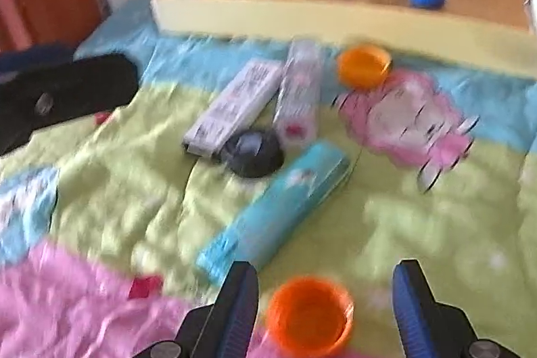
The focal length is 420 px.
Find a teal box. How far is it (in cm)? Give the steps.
Pixel: (275, 210)
Endpoints: (255, 196), (292, 233)
Apparent span = √((292 - 255)² + (233 - 196)²) = 52 px
Actual span ≈ 2.3 cm
Depth = focal length × actual span / apparent span = 420 × 2.3 / 52 = 18.6 cm
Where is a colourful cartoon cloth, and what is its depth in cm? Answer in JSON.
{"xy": [535, 206], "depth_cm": 17.9}
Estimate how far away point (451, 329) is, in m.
0.085
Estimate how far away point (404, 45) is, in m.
0.258
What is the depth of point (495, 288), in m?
0.153
